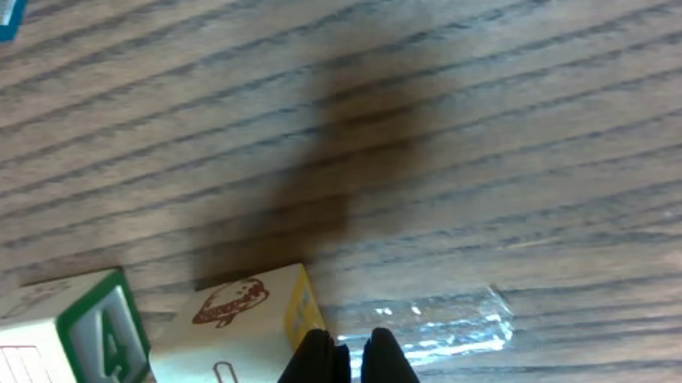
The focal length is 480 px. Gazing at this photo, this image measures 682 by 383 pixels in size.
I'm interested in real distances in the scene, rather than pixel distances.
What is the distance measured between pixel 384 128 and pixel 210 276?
58mm

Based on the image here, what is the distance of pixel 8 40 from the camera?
112mm

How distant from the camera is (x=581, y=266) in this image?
0.388 feet

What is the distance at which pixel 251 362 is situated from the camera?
0.10 m

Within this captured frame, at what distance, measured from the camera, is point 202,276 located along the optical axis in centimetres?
12.5

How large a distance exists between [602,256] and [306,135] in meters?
0.08

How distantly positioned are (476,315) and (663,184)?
0.176 ft

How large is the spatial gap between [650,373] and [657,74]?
0.248 ft

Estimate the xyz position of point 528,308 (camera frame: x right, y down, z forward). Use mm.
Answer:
(47, 29, 122)

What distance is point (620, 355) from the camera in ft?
0.41

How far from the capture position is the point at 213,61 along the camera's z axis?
11.1 centimetres

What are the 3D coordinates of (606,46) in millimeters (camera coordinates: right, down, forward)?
(58, -32, 106)

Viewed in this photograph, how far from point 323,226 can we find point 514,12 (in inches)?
2.58

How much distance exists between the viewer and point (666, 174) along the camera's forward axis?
0.366 ft

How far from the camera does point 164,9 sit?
10.9 cm

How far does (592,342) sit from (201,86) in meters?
0.12

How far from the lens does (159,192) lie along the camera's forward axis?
120 mm

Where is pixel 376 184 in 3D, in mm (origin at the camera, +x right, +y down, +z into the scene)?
(8, -2, 116)
